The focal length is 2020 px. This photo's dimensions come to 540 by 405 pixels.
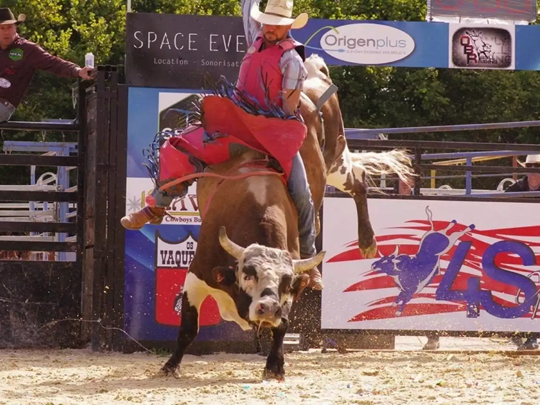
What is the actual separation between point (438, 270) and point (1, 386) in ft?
21.3

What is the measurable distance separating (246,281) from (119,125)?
5179mm

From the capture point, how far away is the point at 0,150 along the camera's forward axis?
43.5 meters

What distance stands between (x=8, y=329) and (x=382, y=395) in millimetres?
5920

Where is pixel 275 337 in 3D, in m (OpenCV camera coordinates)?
(0.04, 0.82, 12.30)

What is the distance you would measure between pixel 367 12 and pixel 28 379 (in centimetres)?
4193

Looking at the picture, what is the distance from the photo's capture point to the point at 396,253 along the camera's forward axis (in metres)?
17.0

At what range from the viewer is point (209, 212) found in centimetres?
1277

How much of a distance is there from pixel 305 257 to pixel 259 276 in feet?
7.96

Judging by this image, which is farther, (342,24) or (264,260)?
(342,24)

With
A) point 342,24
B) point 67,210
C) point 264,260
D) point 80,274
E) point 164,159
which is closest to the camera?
point 264,260

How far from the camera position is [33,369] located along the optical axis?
1322 centimetres

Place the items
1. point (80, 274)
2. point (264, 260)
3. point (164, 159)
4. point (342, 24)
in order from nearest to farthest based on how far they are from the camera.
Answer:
point (264, 260) < point (164, 159) < point (80, 274) < point (342, 24)

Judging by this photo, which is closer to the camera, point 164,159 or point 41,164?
point 164,159

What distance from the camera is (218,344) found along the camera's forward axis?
16186 mm

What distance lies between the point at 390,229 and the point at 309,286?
1.46 meters

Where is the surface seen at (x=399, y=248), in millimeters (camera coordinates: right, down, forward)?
(1095, 390, 17003)

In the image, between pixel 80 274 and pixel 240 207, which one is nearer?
pixel 240 207

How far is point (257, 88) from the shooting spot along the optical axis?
14.0 meters

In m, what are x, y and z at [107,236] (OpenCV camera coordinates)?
(-1.29, 0.27, 16.03)

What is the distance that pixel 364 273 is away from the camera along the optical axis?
16893 millimetres

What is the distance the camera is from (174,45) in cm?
1617

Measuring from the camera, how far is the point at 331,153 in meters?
16.3
